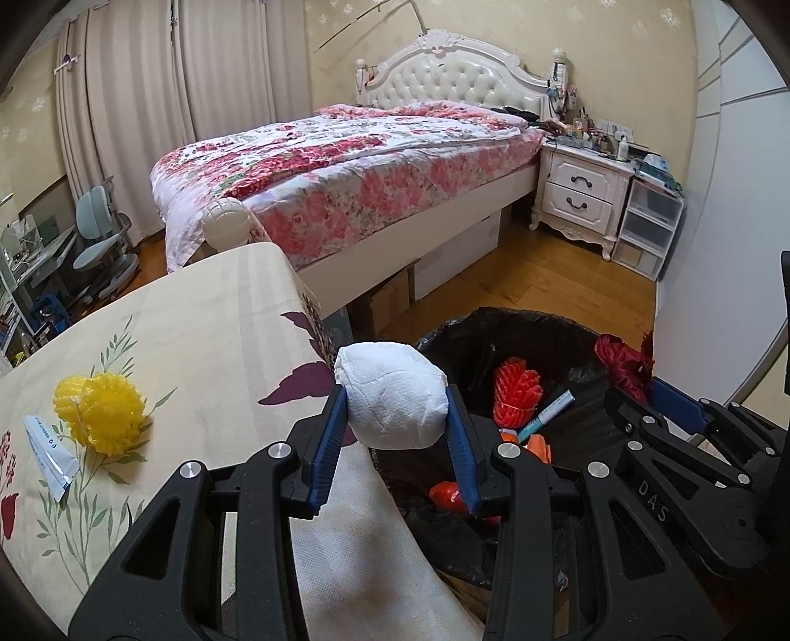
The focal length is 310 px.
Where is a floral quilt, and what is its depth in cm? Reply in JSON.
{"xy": [322, 181], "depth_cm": 60.1}
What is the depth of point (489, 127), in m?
1.120
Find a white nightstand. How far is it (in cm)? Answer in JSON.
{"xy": [582, 188], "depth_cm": 129.0}
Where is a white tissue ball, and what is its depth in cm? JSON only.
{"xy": [396, 390], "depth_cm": 10.8}
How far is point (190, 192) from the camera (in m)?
0.558
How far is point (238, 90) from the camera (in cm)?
191.1
